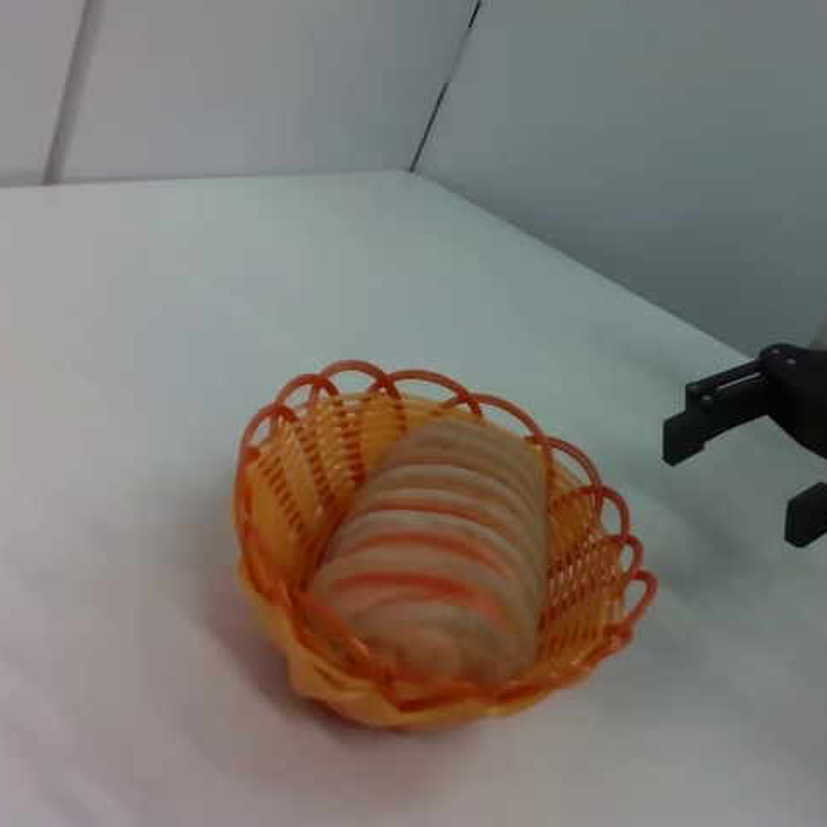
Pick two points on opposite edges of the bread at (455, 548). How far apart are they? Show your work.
Real size ~ 6.6 cm
Opposite edges: (339, 529), (545, 564)
Size in pixels = sqrt((545 - 339)**2 + (564 - 529)**2) = 209 px
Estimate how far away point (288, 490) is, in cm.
33.6
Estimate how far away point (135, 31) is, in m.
0.54
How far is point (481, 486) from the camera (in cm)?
34.0
